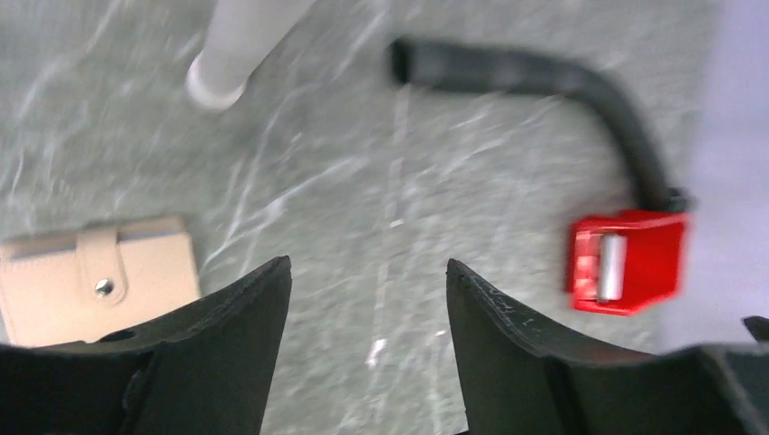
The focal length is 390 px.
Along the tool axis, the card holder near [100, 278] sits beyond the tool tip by 5 centimetres.
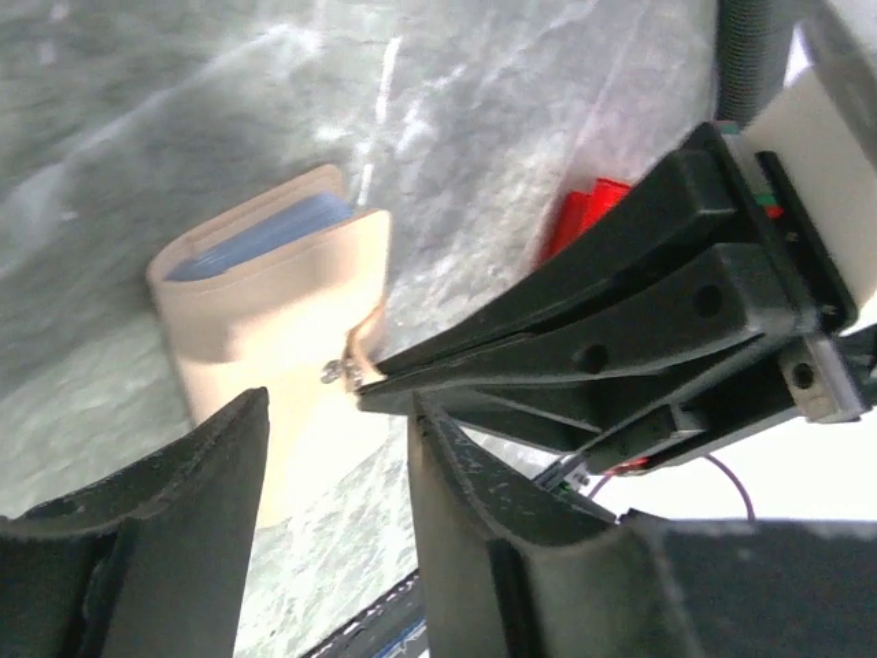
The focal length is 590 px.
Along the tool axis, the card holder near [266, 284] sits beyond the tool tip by 3 centimetres.
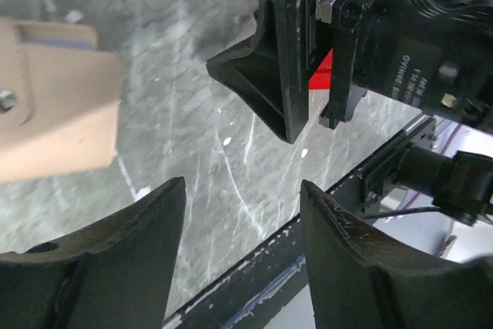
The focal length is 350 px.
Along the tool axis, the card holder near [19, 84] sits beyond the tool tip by 4 centimetres.
